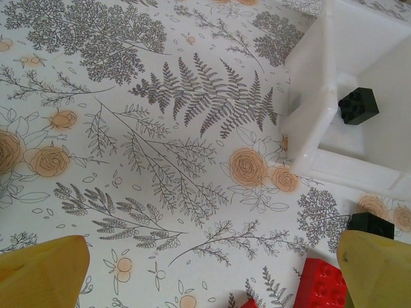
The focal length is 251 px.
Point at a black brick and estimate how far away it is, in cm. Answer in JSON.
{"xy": [359, 104], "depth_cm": 27.5}
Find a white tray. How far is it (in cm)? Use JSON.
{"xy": [308, 128], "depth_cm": 21.5}
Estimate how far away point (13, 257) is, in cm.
7.4
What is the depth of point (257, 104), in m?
0.278
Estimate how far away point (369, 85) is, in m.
0.307
